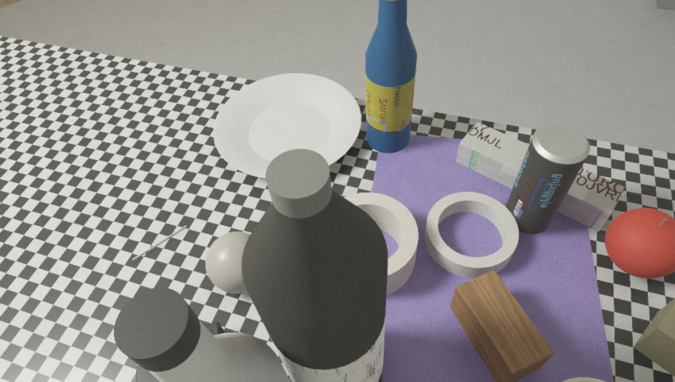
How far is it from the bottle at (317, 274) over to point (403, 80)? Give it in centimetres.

35.4 centimeters.

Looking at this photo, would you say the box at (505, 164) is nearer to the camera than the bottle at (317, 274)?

No.

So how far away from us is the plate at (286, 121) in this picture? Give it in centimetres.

67.9 centimeters.

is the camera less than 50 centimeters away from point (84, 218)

No.

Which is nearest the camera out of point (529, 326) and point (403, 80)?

Point (529, 326).

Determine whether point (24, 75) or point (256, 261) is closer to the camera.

Point (256, 261).

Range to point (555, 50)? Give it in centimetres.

210.5 centimeters.

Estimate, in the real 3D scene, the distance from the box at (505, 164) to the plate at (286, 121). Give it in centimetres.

30.8 centimeters.

